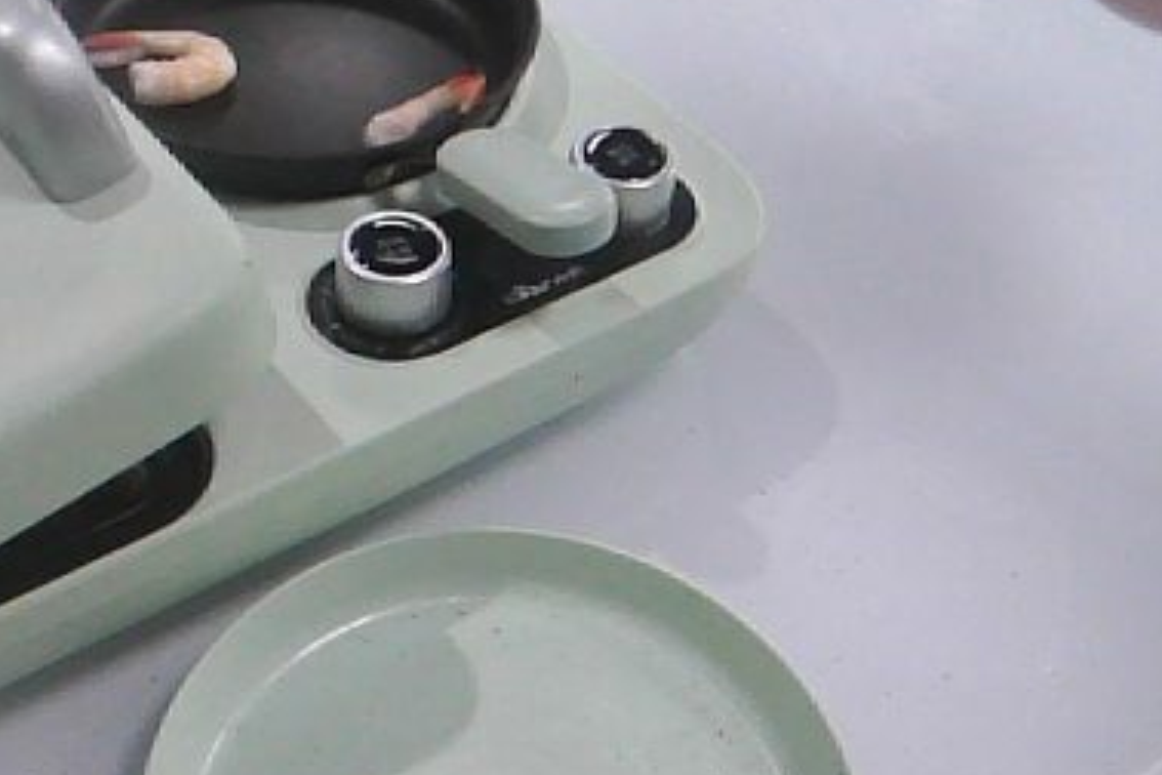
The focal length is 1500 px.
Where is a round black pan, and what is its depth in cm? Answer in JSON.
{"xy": [351, 10], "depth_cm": 54.5}
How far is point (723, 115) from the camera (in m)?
0.602
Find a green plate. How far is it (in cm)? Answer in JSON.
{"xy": [431, 675], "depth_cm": 42.5}
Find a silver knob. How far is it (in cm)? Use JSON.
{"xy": [391, 272], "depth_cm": 42.9}
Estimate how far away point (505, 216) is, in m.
0.415
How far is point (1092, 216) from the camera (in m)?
0.567
